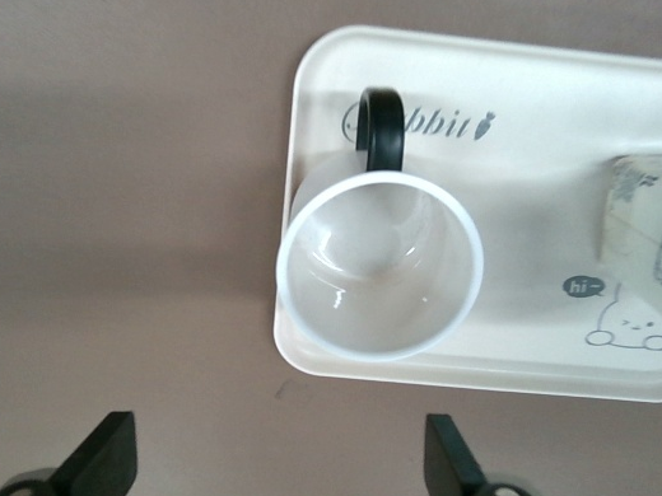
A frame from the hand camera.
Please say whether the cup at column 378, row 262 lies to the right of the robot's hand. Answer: Yes
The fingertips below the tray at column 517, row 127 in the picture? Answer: Yes
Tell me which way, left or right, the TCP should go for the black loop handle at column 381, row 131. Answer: right
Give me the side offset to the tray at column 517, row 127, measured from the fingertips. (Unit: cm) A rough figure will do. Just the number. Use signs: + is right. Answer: 13
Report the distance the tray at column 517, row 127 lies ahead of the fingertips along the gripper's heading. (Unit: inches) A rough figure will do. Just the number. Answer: 5
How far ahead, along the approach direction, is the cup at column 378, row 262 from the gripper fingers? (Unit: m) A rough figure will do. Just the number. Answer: 0.16
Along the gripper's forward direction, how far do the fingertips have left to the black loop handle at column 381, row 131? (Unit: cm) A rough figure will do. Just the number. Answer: 6
